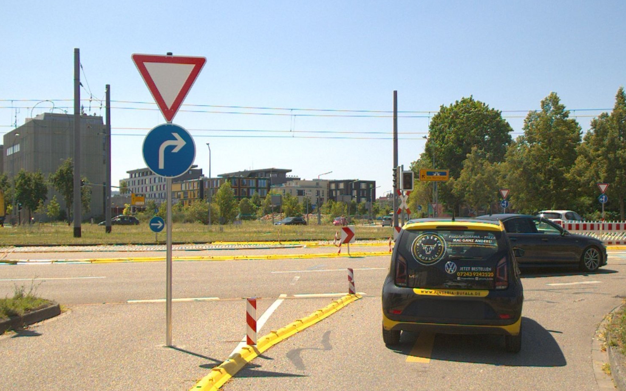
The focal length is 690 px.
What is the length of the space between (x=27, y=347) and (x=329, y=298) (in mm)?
5800

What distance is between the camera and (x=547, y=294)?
1300 centimetres

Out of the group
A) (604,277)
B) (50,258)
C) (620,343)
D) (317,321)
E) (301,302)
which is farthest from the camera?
(50,258)

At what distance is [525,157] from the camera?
6652 cm

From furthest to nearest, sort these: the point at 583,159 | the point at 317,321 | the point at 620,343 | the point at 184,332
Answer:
the point at 583,159, the point at 317,321, the point at 184,332, the point at 620,343

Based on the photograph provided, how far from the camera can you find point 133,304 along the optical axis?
11743 mm

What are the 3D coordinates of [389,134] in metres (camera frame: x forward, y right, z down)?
(38.30, 4.31, -3.24)

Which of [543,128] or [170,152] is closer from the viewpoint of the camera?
[170,152]

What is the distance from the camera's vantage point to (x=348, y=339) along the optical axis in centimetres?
841

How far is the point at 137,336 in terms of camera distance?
8540 mm

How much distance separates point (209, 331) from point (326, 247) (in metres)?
17.7

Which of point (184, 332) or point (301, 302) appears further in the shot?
point (301, 302)

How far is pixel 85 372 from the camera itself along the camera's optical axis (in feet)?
22.2

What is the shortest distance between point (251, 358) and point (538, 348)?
3.41m

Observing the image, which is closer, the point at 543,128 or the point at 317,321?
the point at 317,321

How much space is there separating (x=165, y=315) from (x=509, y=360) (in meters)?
5.35

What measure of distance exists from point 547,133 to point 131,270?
5815 centimetres

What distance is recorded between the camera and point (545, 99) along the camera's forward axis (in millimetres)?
69370

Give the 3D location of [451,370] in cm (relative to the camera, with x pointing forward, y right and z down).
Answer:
(695, 143, 172)

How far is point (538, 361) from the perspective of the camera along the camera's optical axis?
7286mm

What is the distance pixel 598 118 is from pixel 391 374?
203 ft

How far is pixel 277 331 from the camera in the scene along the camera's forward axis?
8.21 m

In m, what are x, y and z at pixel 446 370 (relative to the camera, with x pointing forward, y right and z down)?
(6.81, 1.35, 1.68)
